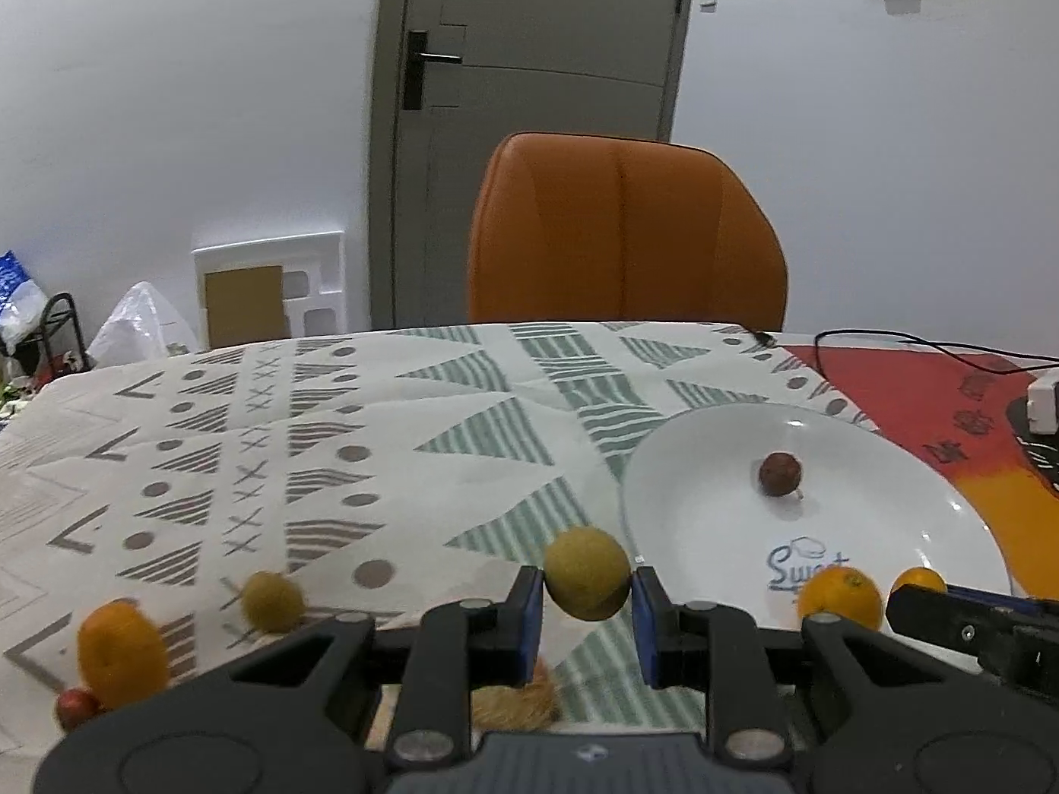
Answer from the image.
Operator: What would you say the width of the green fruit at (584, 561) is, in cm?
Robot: 2.1 centimetres
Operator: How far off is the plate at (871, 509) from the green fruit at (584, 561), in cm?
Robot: 23.3 centimetres
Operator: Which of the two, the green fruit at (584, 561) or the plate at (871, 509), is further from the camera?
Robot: the plate
